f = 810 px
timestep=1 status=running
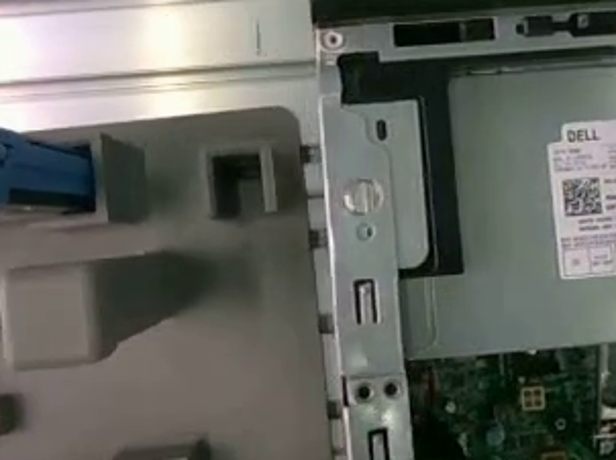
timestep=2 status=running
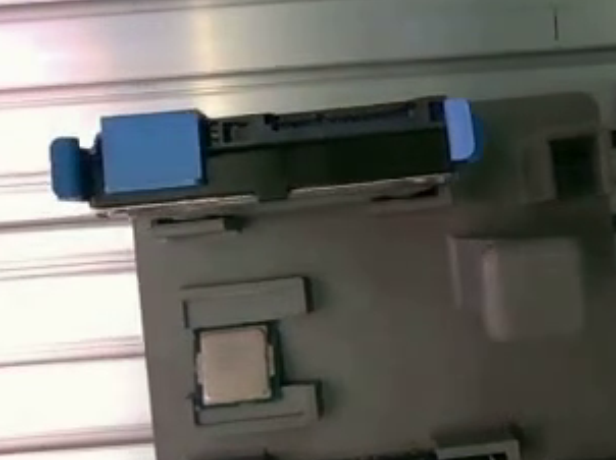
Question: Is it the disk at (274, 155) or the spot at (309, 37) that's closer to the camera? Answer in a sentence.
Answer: Of the disk at (274, 155) and the spot at (309, 37), the camera is closer to the disk at (274, 155).

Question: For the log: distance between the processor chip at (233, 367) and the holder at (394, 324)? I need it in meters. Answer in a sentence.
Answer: The 3D distance between the processor chip at (233, 367) and the holder at (394, 324) comes to 0.074 meters.

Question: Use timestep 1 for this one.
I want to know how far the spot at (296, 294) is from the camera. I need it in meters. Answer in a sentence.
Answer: Looking through the camera, the spot at (296, 294) is about 0.373 meters away.

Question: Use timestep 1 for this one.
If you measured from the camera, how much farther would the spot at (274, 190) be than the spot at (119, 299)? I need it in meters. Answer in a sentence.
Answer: Relative to the camera, the spot at (274, 190) is deeper than the spot at (119, 299) by 0.075 meters.

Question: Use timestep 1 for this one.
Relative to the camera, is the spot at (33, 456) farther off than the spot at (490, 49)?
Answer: Yes.

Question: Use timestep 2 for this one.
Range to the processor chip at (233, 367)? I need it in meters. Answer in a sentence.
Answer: Judging by eye, the processor chip at (233, 367) is 0.361 meters from the camera.

